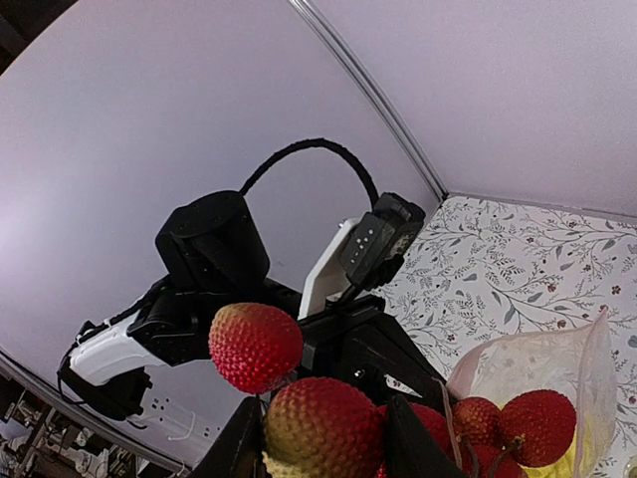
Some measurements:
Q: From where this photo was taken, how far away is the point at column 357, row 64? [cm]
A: 72.0 cm.
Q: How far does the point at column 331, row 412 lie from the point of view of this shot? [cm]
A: 8.0 cm.
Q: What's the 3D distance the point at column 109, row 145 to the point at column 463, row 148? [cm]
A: 74.4 cm.
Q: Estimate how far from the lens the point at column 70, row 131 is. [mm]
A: 504 mm.
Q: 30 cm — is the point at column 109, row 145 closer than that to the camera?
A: Nope.
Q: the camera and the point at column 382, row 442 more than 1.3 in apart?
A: Yep.
